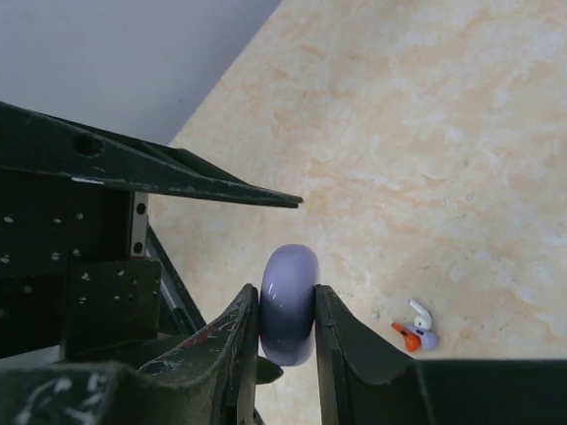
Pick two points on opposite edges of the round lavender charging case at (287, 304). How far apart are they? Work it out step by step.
Physical span ≈ 4.6 cm
Edge pixels: (284, 366), (291, 244)
Span in pixels = sqrt((291 - 284)^2 + (366 - 244)^2) = 122 px
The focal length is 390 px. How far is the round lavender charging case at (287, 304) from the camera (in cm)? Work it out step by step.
Distance from the camera = focal length * physical span / span in pixels = 390 * 4.6 / 122 = 14.7 cm
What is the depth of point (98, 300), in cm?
17.2
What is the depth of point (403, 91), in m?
0.46
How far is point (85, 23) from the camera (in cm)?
58.9
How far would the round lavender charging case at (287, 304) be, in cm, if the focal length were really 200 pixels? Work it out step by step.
Distance from the camera = focal length * physical span / span in pixels = 200 * 4.6 / 122 = 7.5 cm
